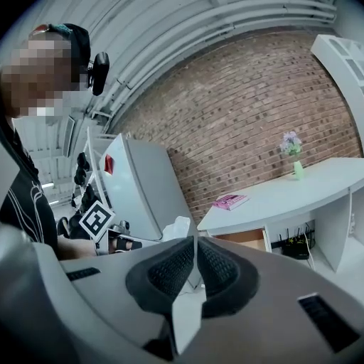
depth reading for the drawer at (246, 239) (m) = 0.539
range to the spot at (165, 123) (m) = 1.303
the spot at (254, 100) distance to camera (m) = 0.773
